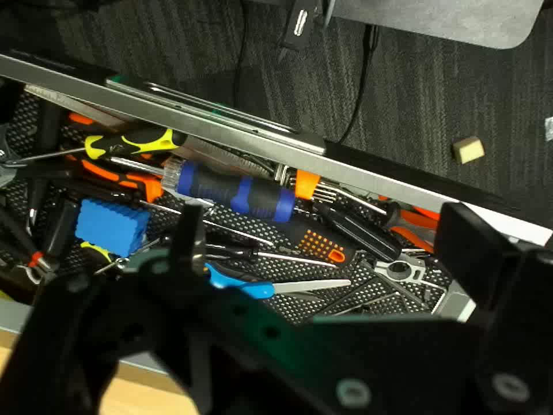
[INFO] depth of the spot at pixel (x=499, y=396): 68 mm
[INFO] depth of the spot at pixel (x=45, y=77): 361 mm
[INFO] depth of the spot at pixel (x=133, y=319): 98 mm
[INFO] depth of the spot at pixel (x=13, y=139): 420 mm
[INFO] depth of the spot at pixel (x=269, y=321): 85 mm
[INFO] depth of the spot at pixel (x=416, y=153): 1320 mm
